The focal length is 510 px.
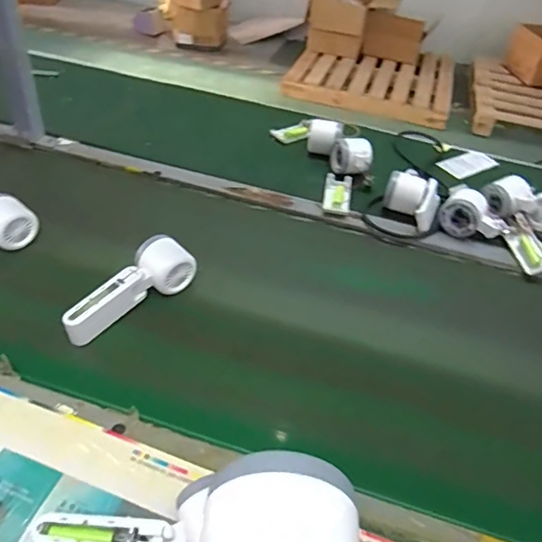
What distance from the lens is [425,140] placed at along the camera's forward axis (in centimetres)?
101.1

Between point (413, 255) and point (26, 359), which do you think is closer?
point (26, 359)

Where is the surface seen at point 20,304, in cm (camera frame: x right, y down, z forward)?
(-30.7, 4.1, 62.2)

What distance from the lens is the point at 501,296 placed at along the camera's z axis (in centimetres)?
72.1

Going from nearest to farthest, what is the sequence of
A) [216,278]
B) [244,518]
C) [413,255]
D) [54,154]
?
[244,518] < [216,278] < [413,255] < [54,154]

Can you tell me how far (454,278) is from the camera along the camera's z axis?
0.74 m

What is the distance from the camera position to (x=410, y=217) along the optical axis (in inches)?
30.49

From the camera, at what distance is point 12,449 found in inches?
17.99

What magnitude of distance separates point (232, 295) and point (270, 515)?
48.4 cm

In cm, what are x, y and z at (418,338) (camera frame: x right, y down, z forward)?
(18.4, 8.4, 63.4)

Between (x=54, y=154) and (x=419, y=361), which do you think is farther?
(x=54, y=154)

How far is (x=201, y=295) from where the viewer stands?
25.15 inches

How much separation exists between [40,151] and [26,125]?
0.05m

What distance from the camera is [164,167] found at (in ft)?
2.76

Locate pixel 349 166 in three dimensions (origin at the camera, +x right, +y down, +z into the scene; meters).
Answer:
(0.131, -0.173, 0.840)

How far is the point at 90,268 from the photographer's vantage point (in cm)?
66.8

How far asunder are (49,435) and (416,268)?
0.52m

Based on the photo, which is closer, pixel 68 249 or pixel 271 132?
pixel 68 249

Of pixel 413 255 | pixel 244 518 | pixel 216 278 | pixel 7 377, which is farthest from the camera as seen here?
pixel 413 255

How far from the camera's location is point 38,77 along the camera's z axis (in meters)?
1.03

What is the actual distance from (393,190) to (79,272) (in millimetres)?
469

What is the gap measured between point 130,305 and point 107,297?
0.126ft

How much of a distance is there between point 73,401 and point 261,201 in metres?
0.42
